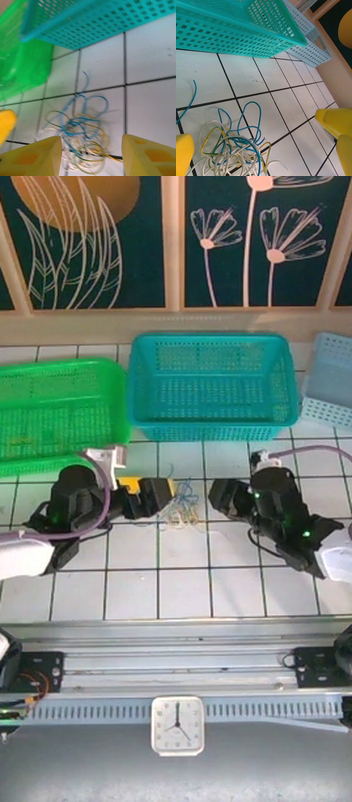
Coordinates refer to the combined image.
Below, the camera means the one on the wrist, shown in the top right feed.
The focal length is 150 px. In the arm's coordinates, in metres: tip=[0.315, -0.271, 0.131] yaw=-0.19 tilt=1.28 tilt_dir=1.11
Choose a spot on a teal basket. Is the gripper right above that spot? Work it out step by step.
Teal basket: pixel (219, 25)
Going straight down, the gripper lands at: (193, 172)
Gap right in the picture ~ -0.047 m, after correcting for the viewing angle (in raw pixels, the point is right of the landing spot)
Gap up in the picture ~ 0.154 m
Picture right, in the arm's axes = (cos(yaw), sin(yaw)) = (cos(-0.19), sin(-0.19)) = (0.982, -0.189)
Picture up, in the arm's axes = (-sin(yaw), cos(yaw)) = (0.189, 0.982)
Move = gap right * picture right + gap up * picture up = -0.047 * (0.982, -0.189) + 0.154 * (0.189, 0.982) = (-0.017, 0.160) m
Target = tip + move = (0.315, -0.271) + (-0.017, 0.160) = (0.298, -0.111) m
Distance to move = sqrt((-0.017)**2 + 0.160**2) = 0.161 m
Lined up (within 0.02 m)? 0.161 >= 0.02, so no
